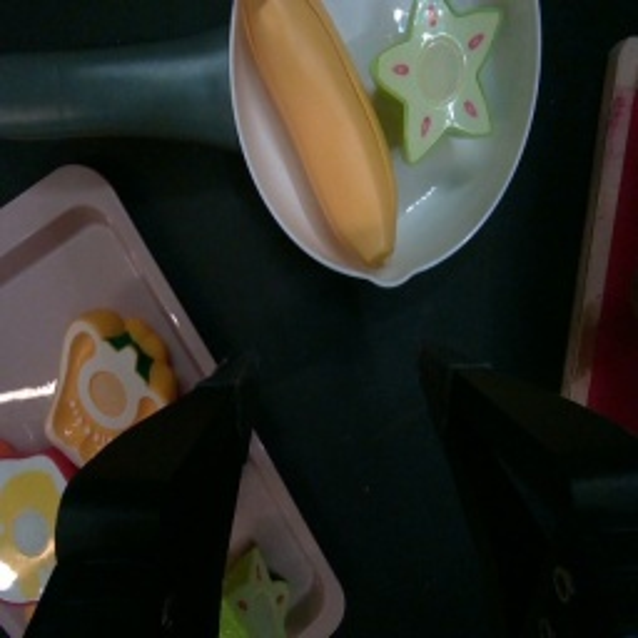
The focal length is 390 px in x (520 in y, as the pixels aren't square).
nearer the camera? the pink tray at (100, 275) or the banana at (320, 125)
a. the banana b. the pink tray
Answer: a
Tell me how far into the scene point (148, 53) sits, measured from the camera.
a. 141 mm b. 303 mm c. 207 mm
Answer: a
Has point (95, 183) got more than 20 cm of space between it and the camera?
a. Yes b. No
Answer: b
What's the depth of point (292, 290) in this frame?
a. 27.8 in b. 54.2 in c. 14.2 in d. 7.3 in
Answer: d
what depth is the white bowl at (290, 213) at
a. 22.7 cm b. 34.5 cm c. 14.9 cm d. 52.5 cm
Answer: c
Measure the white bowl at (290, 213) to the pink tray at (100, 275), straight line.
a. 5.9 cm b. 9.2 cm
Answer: b
